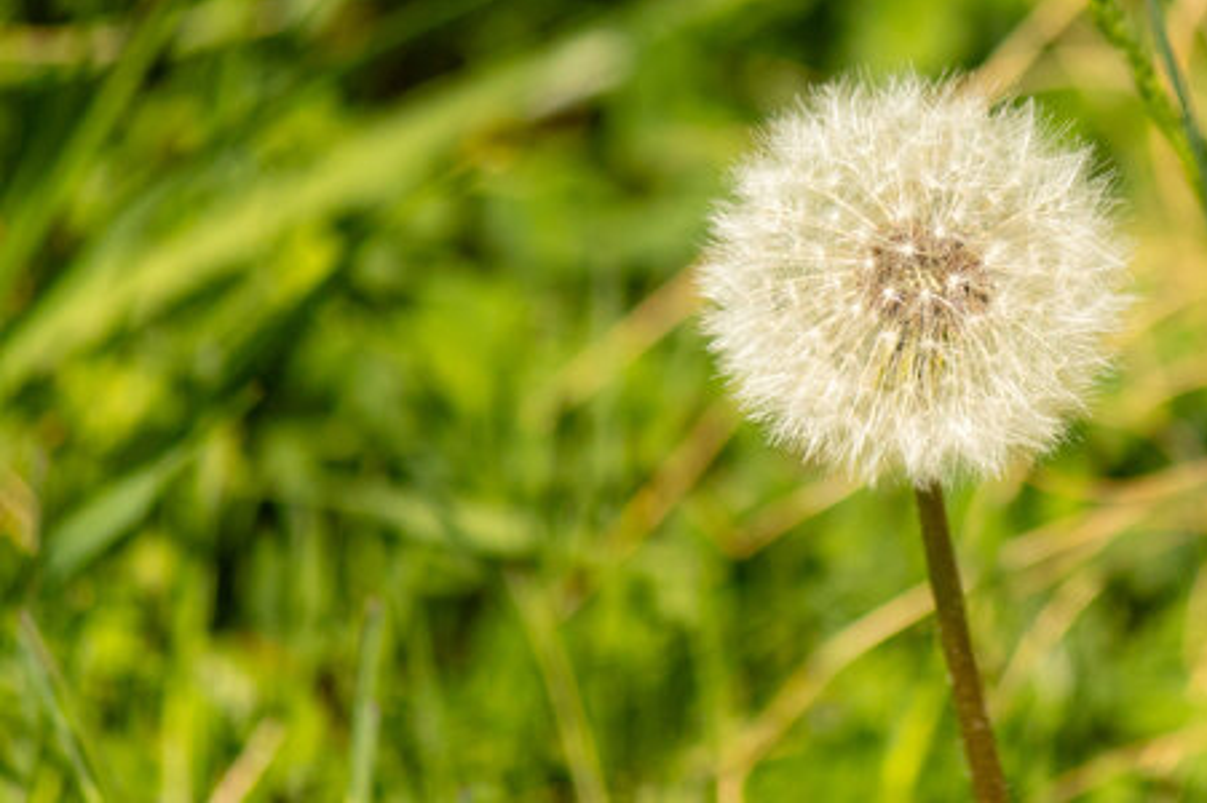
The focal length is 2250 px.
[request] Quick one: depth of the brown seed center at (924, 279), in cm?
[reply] 24.1 cm.
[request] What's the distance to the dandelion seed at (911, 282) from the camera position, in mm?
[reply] 242 mm.
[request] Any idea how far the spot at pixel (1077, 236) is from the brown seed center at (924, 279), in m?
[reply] 0.017 m.
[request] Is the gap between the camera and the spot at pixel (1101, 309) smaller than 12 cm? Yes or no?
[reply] No.
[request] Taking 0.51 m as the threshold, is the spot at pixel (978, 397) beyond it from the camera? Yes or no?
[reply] No.
